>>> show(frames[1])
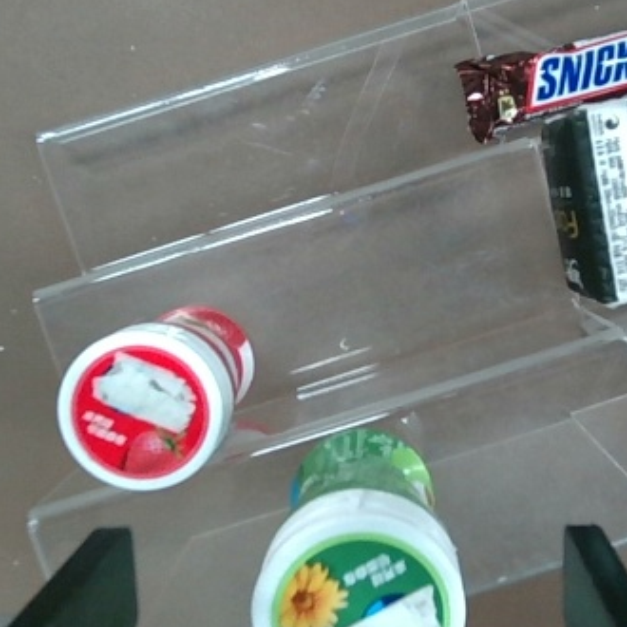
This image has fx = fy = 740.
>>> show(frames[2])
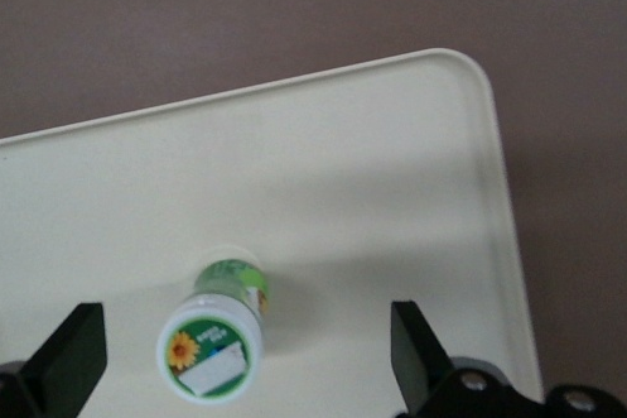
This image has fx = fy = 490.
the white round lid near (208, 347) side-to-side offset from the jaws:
Left 2.9cm.
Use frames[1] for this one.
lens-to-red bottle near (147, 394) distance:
23.9cm.
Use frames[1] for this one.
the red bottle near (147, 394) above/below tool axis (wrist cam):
Up 0.6cm.
